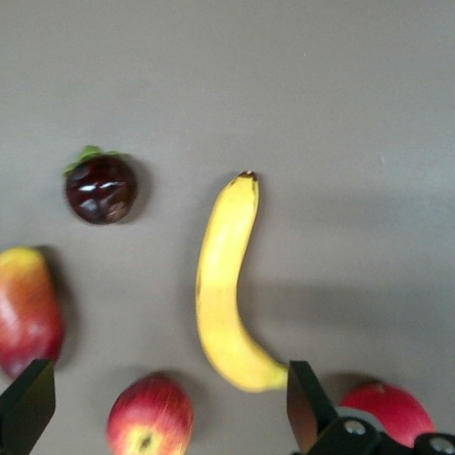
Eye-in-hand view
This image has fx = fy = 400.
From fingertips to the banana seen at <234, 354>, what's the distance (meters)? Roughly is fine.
approx 0.17 meters
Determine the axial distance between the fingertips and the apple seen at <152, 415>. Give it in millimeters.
About 141 millimeters, forward only.
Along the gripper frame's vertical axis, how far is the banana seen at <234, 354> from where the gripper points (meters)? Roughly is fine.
It's 0.05 meters down.
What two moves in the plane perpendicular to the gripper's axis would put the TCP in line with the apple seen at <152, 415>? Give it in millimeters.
It's 24 millimeters to the left and 97 millimeters down.
